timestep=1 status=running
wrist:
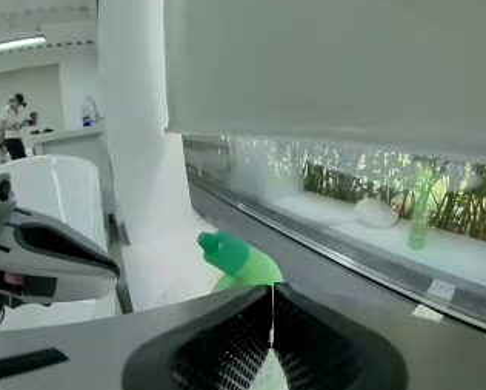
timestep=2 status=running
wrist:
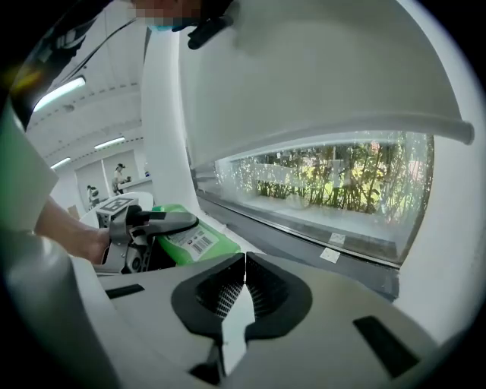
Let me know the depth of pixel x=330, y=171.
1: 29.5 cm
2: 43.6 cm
1
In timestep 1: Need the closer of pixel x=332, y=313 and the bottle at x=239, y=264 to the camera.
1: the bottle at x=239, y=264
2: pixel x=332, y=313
2
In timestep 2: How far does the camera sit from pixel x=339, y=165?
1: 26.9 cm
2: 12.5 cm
1
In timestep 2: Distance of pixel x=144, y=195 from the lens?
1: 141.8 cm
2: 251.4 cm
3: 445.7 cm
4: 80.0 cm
4
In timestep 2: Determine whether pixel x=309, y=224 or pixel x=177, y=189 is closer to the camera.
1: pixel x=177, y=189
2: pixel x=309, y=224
2
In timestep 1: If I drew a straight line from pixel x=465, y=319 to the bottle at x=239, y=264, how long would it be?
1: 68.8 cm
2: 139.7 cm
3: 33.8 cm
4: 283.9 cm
3
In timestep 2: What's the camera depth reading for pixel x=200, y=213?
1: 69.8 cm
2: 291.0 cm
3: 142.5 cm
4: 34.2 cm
1
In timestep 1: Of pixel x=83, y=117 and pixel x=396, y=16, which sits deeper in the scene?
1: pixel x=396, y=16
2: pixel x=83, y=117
2
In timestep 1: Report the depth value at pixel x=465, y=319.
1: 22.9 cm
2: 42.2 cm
1
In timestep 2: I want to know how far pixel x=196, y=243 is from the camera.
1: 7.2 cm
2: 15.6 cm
2
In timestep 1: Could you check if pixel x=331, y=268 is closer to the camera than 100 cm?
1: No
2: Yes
2
